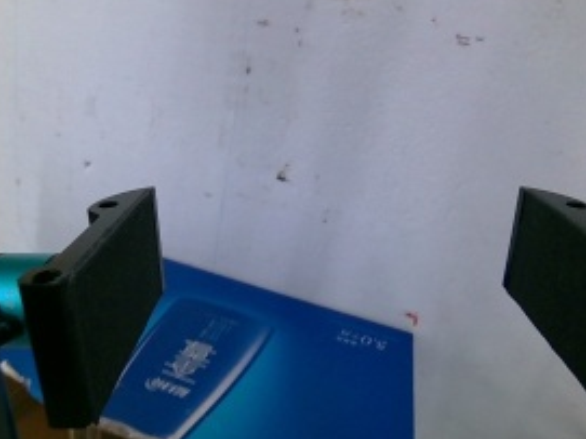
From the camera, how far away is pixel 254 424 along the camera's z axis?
24.3 cm

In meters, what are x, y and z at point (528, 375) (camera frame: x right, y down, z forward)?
(0.164, 0.108, 0.328)

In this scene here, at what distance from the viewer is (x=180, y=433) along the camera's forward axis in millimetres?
232

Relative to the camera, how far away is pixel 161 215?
360 millimetres

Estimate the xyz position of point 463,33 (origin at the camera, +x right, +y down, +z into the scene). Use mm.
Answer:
(103, -112, 277)

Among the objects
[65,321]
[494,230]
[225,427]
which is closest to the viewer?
[65,321]

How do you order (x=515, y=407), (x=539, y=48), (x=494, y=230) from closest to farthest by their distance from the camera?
(x=539, y=48) < (x=494, y=230) < (x=515, y=407)

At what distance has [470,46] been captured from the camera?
278 millimetres

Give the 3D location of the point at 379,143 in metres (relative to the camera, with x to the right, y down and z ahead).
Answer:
(0.057, -0.050, 0.308)

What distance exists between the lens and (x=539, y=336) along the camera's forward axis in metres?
0.319

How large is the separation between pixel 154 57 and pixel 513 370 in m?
0.335

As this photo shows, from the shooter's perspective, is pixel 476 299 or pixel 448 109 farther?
pixel 476 299

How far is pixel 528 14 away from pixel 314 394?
0.823 ft

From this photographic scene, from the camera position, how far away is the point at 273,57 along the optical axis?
308 mm

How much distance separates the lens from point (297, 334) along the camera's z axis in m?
0.315

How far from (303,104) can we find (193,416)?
199 millimetres

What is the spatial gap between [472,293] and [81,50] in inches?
12.92

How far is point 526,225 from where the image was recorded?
10.3 centimetres

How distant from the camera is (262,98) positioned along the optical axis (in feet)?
1.040

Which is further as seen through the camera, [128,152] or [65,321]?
[128,152]

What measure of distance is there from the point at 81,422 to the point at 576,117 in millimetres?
299

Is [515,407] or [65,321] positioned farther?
[515,407]

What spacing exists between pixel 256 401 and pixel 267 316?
2.96 inches
